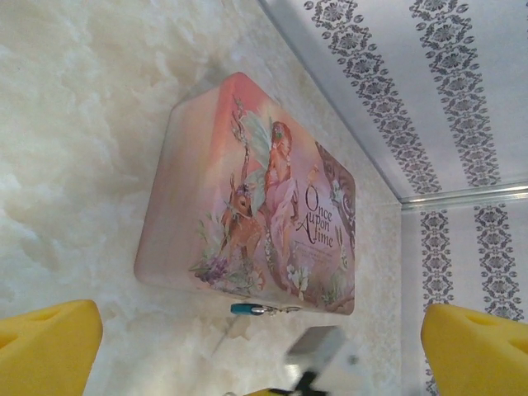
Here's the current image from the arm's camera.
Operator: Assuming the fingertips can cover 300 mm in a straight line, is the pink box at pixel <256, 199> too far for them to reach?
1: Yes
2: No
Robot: 2: No
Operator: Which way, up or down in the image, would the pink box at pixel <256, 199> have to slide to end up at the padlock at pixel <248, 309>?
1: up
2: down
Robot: 2: down
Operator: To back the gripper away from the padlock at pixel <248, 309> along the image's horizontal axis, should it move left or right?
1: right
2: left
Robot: 1: right
